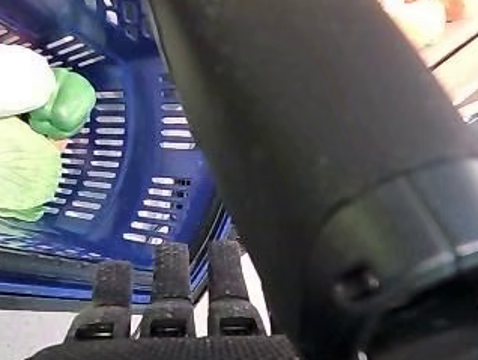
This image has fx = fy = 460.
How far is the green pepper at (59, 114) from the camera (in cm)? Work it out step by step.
Real size ≈ 8.3 cm
Edges: (47, 137), (81, 75)
Size in pixels = √((81 - 47)² + (137 - 75)²) = 71 px
Depth = focal length · real size / size in pixels = 460 · 8.3 / 71 = 53.8 cm
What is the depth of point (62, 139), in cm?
55.6
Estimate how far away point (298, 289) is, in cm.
6.2
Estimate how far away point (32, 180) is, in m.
0.539
